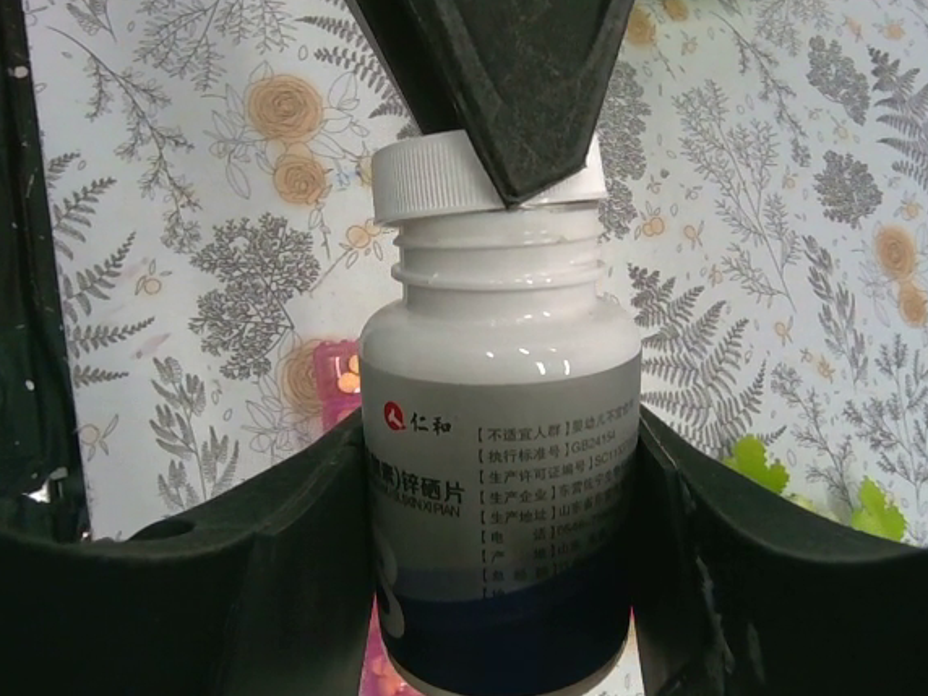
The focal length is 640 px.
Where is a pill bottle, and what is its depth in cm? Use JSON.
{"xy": [502, 370], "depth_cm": 9.3}
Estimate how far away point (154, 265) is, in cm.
30.6
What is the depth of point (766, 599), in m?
0.060
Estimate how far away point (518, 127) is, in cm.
8.8
